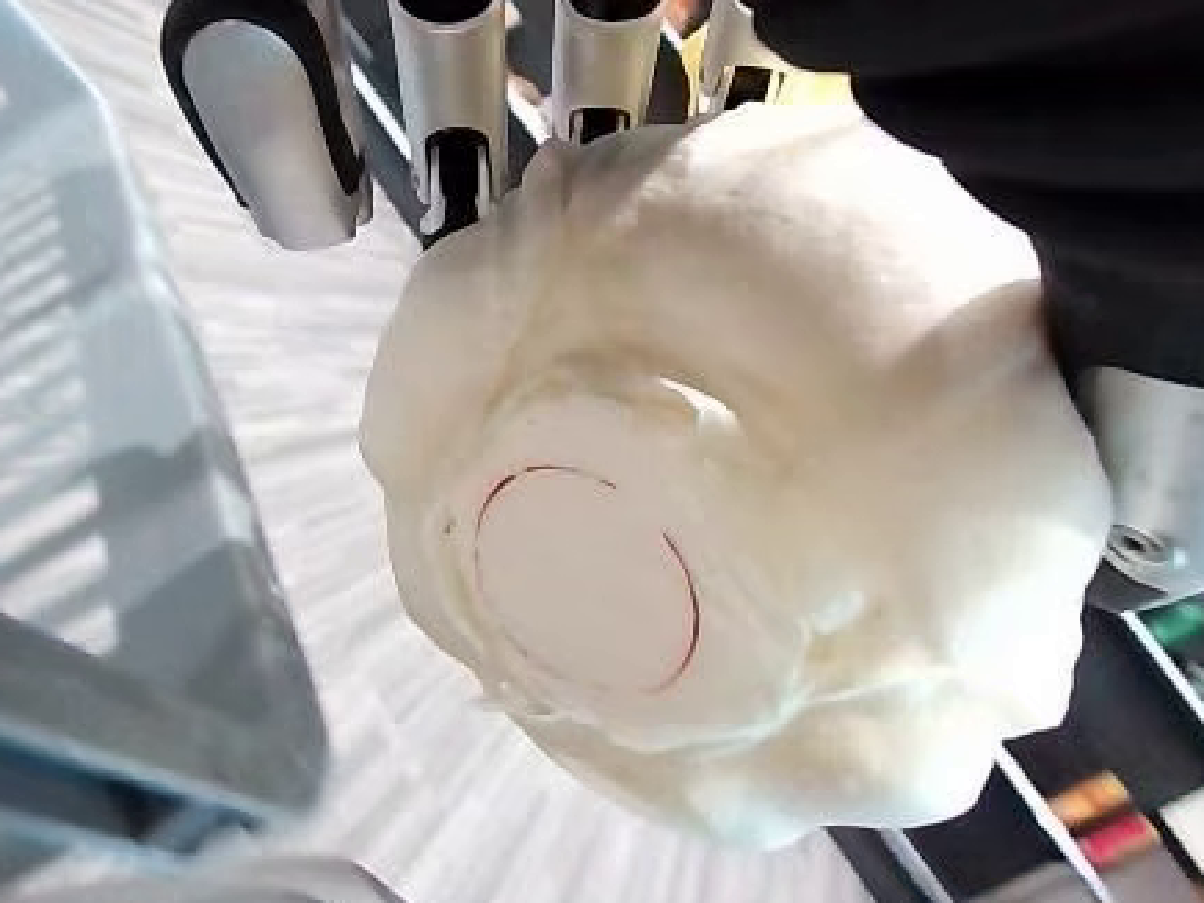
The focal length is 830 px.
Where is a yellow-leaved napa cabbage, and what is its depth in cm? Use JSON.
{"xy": [746, 509], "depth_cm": 8.8}
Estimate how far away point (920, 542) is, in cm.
8.6
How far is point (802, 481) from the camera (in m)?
0.09
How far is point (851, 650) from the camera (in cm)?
9.1
